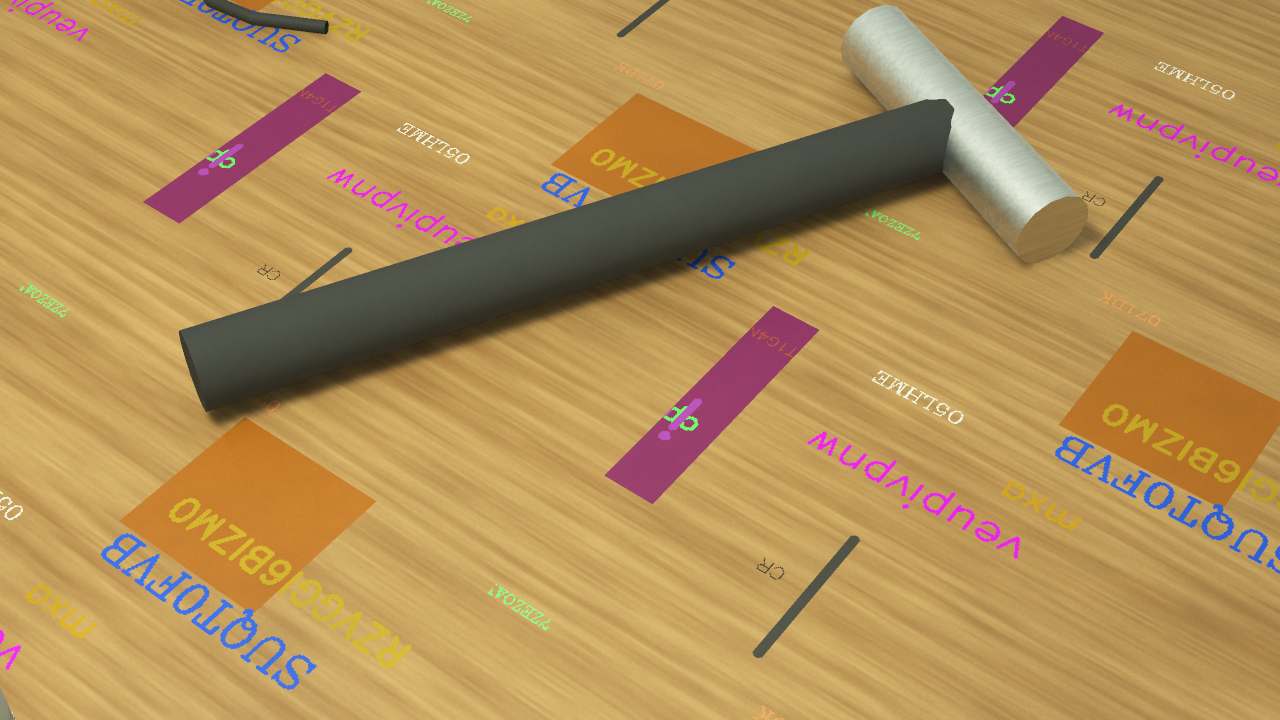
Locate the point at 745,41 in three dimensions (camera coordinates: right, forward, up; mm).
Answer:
(38, 657, 116)

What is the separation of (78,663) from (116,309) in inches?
5.15

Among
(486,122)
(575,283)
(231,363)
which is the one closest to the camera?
(231,363)

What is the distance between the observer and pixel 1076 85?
25.27 inches

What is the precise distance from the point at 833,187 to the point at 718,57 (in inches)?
3.80

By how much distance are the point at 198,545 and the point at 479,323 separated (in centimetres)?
11.2

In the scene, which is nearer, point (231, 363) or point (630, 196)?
point (231, 363)

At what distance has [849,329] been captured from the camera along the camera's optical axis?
558 millimetres

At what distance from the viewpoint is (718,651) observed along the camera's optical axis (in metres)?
0.476

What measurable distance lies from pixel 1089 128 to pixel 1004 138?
0.060 m

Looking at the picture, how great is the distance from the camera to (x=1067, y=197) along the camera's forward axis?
1.844 ft

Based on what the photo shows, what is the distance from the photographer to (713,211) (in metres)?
0.563

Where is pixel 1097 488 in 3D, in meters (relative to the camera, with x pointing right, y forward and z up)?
(0.130, 0.516, -0.037)

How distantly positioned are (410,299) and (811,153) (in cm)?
13.8

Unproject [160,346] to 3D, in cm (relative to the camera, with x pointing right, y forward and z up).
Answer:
(-14.6, 54.9, 0.4)

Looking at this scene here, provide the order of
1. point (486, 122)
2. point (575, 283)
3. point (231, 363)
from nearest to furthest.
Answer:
point (231, 363) < point (575, 283) < point (486, 122)

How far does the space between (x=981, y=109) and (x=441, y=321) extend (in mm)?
191

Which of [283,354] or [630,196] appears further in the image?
[630,196]

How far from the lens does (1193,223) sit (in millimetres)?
593

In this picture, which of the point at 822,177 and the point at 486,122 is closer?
the point at 822,177

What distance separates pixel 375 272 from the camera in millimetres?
538

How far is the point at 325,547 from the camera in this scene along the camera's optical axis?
0.498 meters

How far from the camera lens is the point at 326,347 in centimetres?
52.6
